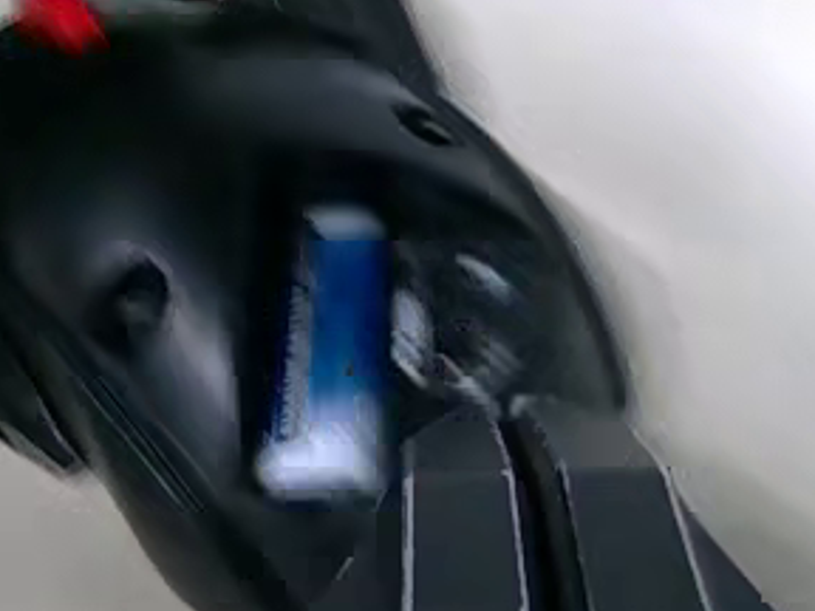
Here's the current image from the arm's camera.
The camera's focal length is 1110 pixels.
distance from camera to the battery at (x=329, y=357) (cm) = 10.8
required jaw opening for the battery at (x=329, y=357) (cm) = 1.0
